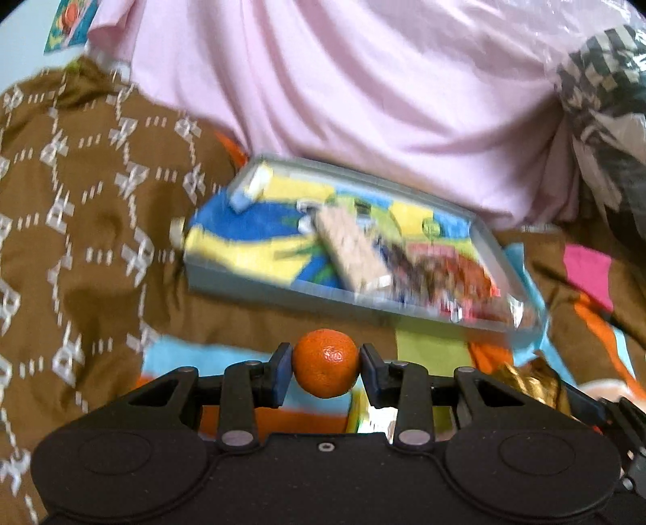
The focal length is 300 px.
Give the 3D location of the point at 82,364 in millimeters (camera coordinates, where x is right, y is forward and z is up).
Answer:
(-164, 147, -58)

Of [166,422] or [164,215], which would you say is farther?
[164,215]

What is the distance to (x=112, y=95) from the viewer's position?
0.227 meters

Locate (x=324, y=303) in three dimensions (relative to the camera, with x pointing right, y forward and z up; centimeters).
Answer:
(-0.1, 23.5, -1.9)

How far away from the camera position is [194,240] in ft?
0.758

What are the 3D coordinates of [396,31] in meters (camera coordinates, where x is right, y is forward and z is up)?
(0.110, 0.346, 0.386)

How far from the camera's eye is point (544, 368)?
6.34 inches

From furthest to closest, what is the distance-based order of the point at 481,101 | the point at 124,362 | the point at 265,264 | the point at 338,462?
the point at 481,101 > the point at 265,264 > the point at 124,362 > the point at 338,462

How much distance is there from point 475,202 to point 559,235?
156mm

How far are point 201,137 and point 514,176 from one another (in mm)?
500

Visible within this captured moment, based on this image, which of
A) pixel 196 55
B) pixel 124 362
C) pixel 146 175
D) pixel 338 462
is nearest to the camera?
pixel 338 462

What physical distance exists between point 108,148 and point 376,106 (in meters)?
0.359

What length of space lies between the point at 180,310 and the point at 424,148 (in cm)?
39.4

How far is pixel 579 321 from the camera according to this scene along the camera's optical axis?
274mm

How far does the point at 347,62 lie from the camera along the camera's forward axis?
36.3cm

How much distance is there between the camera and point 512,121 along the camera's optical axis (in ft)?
1.291

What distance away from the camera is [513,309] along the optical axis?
0.790 ft

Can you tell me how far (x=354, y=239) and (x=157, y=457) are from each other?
26.2 cm

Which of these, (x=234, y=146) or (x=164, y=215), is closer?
(x=164, y=215)

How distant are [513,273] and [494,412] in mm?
328

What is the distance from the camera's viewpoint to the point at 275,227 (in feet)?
1.079

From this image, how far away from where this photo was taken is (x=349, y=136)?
0.383 meters

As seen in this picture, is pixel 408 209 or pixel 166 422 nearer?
pixel 166 422
